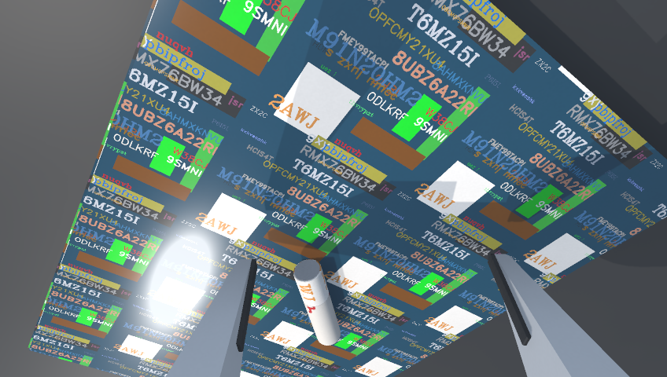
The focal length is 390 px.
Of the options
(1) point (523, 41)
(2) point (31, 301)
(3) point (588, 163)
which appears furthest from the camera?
(2) point (31, 301)

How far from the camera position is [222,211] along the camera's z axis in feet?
0.431

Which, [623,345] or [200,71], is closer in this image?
[200,71]

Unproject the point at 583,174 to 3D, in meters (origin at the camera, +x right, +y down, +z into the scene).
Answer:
(0.076, -0.004, 0.119)

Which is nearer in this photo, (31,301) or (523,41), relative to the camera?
(523,41)

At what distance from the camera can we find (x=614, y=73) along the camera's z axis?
11.1cm

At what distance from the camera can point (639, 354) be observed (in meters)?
0.207

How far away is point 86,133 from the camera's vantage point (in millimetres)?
127

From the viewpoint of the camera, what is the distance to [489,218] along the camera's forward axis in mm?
131

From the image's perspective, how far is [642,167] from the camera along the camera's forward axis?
117 millimetres

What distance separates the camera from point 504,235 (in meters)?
0.136

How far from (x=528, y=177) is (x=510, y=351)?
13.0cm

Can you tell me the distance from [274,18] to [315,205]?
0.059m

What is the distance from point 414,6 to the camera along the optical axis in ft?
0.294

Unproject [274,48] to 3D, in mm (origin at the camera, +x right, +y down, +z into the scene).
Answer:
(-15, -35, 96)

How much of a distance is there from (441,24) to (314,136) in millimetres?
44

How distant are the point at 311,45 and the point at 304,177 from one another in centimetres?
4.1
